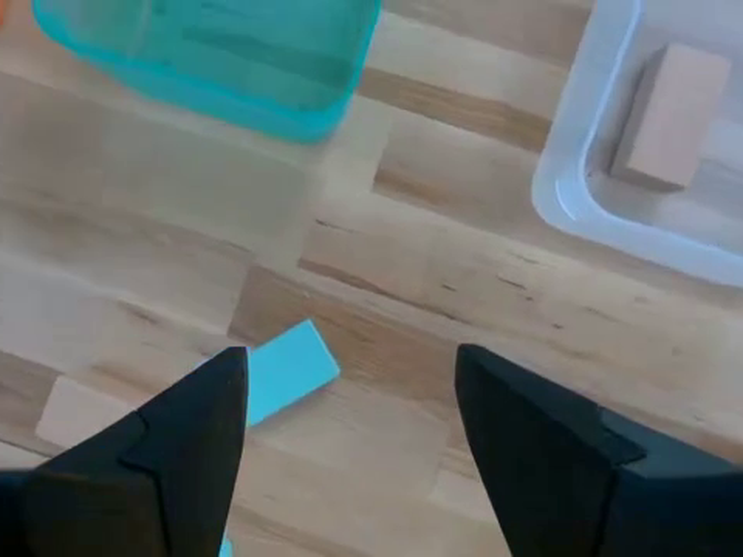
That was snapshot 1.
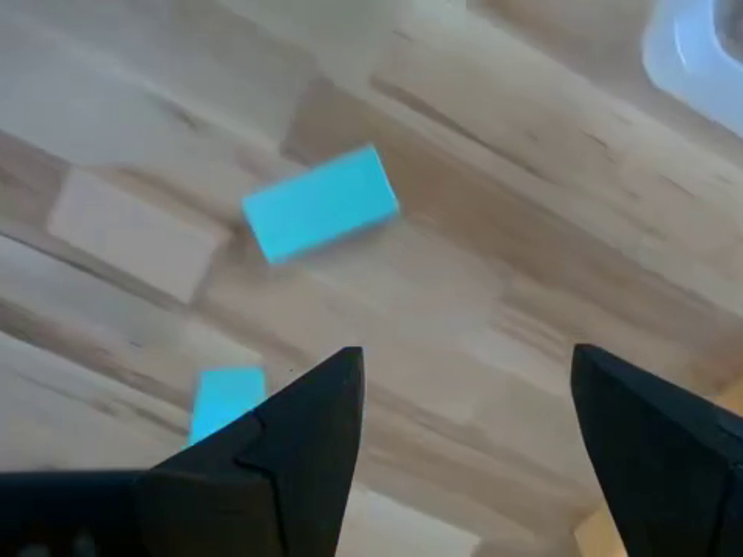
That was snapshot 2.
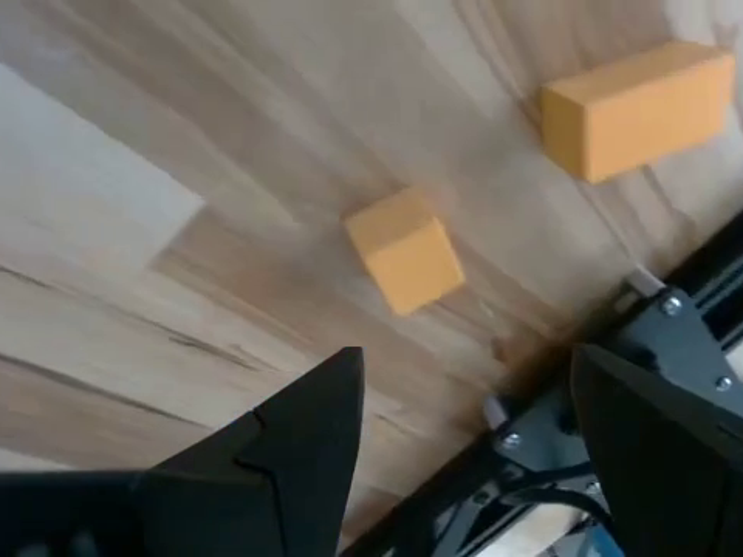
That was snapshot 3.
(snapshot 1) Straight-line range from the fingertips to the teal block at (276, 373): 0.132 meters.
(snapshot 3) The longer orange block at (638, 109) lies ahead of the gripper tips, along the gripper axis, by 0.086 meters.
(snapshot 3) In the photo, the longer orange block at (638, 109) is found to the right of the gripper.
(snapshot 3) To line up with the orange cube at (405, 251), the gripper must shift left.
